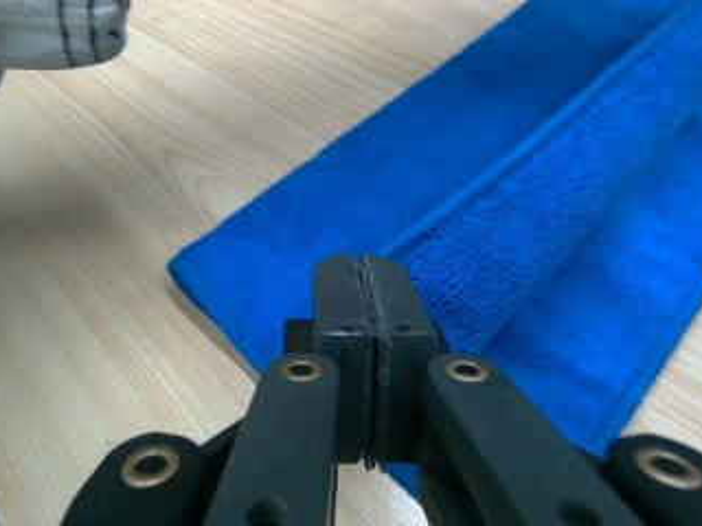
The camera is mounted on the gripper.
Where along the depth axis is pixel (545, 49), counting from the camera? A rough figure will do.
Around 26 cm.
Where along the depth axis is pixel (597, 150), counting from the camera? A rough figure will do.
Around 18 cm.
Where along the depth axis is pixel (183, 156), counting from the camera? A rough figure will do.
Around 22 cm.
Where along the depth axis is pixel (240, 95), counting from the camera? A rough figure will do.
Around 25 cm.
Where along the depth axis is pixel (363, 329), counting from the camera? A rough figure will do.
Around 8 cm.
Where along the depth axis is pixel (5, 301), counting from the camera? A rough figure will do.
Around 18 cm.
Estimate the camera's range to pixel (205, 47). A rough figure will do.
Around 28 cm.
